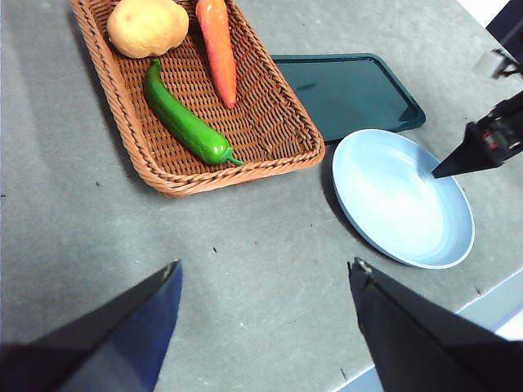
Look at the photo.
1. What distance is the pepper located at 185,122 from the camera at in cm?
about 36.2 centimeters
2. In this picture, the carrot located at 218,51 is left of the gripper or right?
left
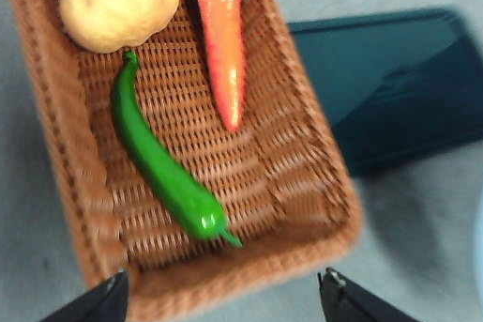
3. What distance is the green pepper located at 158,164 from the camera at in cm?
about 29.9 centimeters
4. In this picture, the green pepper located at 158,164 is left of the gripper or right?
left
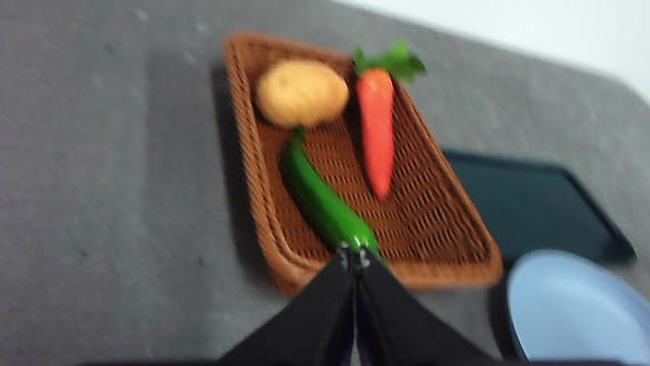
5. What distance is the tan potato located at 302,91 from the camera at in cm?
about 45.7 centimeters
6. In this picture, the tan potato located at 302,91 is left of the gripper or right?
left
